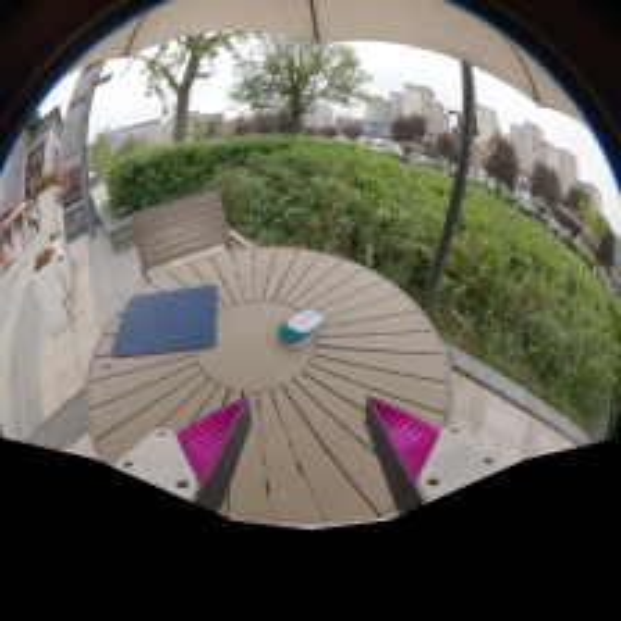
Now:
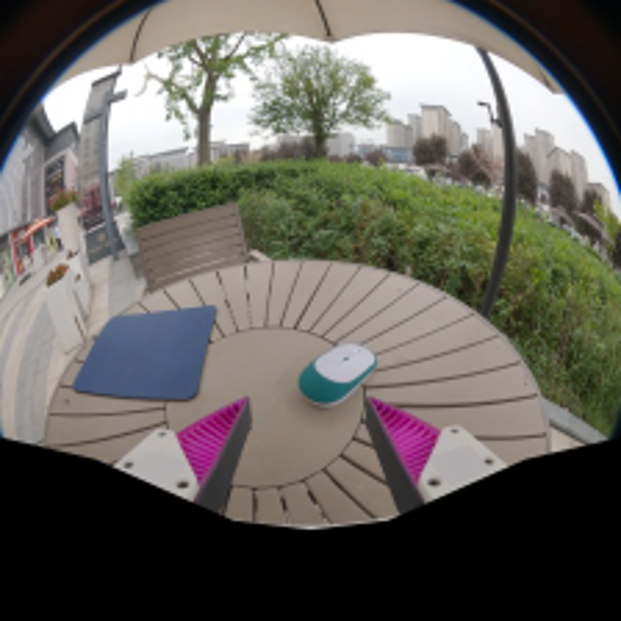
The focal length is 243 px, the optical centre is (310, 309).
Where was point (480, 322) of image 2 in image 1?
[406, 300]
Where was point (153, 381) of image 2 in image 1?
[181, 339]
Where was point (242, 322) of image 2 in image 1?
[236, 297]
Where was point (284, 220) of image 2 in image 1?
[256, 197]
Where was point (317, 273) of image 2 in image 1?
[288, 258]
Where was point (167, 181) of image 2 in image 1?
[146, 159]
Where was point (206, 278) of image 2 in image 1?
[203, 262]
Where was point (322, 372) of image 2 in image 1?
[291, 327]
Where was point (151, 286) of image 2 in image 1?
[144, 267]
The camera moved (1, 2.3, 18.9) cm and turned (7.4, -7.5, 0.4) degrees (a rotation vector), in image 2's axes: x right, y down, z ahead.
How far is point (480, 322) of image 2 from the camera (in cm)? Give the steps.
In image 1: (406, 300)
Lens distortion: too large to triangulate
Estimated depth ≈ 35.8 cm
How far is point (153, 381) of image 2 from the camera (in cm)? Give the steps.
In image 1: (181, 339)
Lens distortion: too large to triangulate
Estimated depth ≈ 26.2 cm
